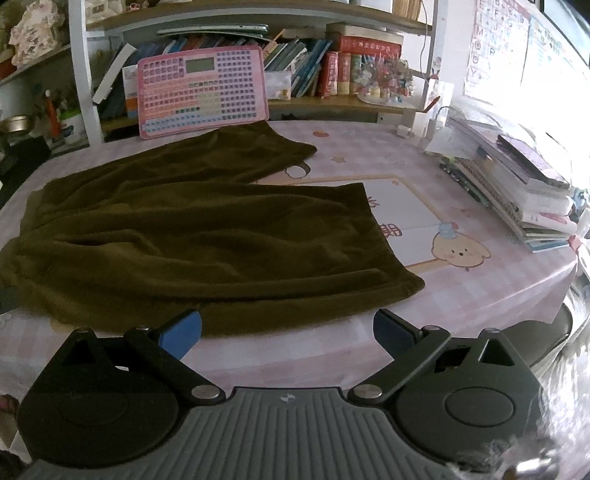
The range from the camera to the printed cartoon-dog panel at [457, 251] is 12.1 inches.
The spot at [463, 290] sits 10.2 inches from the camera.
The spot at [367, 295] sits 9.3 inches from the camera.
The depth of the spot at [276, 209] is 12.6 inches.
